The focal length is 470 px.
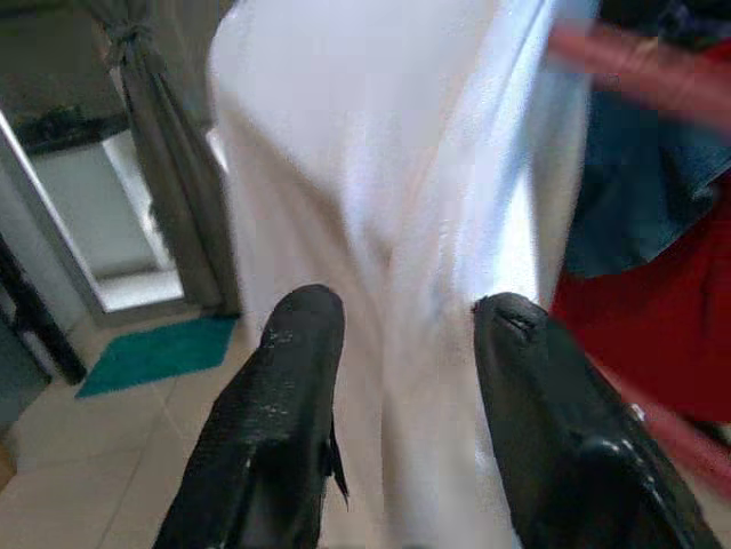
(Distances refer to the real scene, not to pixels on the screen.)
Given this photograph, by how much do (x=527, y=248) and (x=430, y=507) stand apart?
0.197ft

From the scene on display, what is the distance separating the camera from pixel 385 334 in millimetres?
106

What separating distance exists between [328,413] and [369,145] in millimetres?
87

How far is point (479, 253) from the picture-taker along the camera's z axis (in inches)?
3.93

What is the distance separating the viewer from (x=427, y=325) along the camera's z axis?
0.329ft

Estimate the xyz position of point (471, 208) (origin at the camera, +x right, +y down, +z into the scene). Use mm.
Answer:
(22, -14, 99)

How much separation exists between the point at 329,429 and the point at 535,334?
0.037 m

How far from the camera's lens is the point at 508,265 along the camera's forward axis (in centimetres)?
10.1

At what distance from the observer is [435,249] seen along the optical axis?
0.099 meters

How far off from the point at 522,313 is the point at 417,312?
0.082 feet

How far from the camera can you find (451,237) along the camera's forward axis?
9.9 cm

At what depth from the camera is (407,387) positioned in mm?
103

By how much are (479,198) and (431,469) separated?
0.193 ft

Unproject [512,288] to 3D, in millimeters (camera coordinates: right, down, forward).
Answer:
(32, 3, 101)

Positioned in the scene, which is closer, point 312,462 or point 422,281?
point 312,462

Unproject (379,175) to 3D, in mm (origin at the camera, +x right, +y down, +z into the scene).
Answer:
(3, -26, 120)

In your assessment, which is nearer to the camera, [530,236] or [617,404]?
[617,404]

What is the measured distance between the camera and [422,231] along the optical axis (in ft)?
0.330

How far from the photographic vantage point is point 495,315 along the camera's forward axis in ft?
0.269

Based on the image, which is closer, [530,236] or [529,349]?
[529,349]
